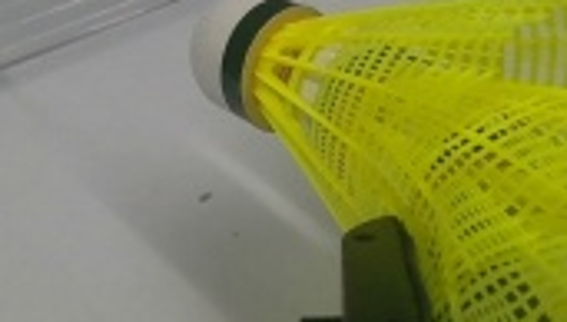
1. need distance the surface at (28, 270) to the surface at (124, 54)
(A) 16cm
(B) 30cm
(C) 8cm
C
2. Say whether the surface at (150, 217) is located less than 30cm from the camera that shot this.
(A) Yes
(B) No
A
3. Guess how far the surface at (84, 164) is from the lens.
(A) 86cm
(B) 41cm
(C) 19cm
C
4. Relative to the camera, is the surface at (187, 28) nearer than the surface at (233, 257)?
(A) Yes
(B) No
B
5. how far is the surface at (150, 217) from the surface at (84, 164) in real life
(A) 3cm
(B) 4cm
A
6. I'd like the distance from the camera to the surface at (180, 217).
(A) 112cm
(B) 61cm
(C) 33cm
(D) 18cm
D
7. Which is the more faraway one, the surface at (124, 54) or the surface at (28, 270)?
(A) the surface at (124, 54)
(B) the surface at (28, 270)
A
